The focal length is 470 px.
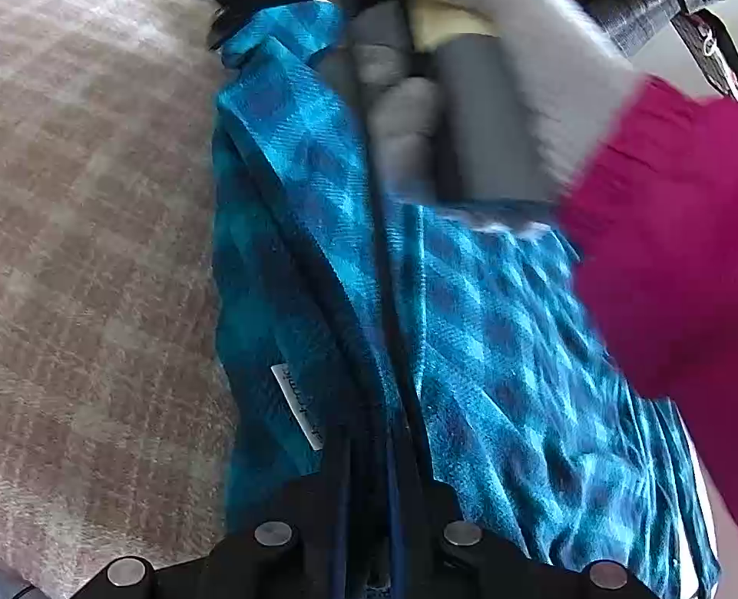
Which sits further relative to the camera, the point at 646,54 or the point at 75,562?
the point at 646,54

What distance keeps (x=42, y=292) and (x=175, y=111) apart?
6.06 inches

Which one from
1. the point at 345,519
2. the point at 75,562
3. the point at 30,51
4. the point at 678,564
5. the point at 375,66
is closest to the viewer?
the point at 345,519

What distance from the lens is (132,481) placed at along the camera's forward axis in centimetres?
14.7

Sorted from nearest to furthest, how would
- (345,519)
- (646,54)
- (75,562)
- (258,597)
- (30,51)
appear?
(258,597)
(345,519)
(75,562)
(30,51)
(646,54)

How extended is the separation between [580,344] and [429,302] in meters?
0.206

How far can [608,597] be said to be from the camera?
0.055m

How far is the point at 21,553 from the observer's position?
0.108 m

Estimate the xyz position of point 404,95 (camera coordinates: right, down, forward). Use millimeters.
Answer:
(13, -76, 164)

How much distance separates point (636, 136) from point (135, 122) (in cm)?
24.9

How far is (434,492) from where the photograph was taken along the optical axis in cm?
8.8

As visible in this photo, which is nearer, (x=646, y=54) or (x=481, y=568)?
(x=481, y=568)

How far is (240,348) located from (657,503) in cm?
42.0

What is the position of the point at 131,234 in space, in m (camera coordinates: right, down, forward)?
(-0.110, -0.031, 0.200)

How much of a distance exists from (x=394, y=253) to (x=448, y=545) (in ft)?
0.762

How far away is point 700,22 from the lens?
0.872 metres

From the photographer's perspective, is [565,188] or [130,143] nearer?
[565,188]

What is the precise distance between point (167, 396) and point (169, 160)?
0.135m

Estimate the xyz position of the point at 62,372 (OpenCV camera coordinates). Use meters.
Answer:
(-0.115, 0.026, 0.150)

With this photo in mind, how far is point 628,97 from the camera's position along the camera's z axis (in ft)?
0.404

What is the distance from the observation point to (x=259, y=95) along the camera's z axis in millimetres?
271

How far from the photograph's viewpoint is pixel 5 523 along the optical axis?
10.9 cm

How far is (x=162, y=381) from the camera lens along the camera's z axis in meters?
0.176
